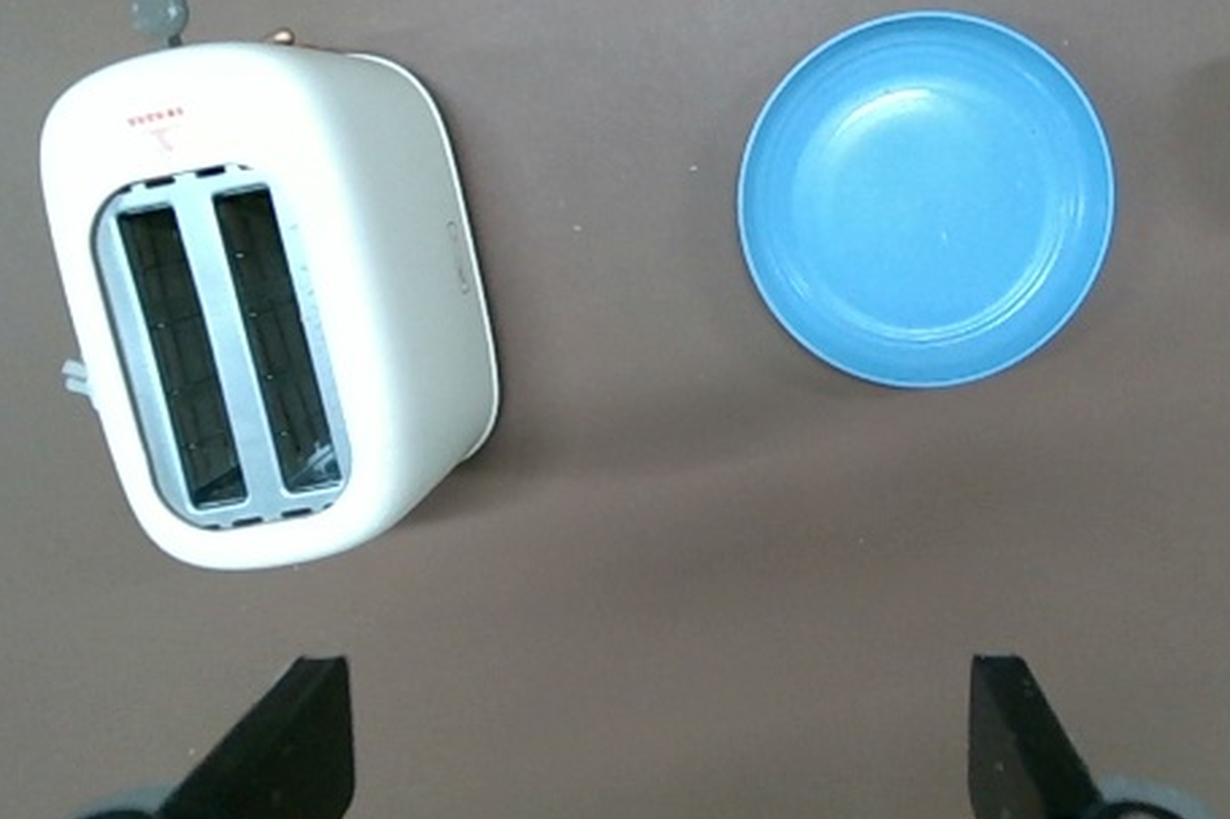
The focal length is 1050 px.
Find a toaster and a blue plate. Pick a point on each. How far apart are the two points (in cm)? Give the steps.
Toaster: at (263, 236), depth ≈ 45.6 cm
Blue plate: at (928, 163), depth ≈ 56.9 cm
Offset across the image ≈ 31.5 cm
Depth offset = 56.9 - 45.6 = 11.3 cm
Straight-line distance = √(offset across the image² + depth offset²) = √(31.5² + 11.3²) = 33.5 cm
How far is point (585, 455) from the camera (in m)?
0.60
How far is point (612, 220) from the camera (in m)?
0.58
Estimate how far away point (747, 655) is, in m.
0.62
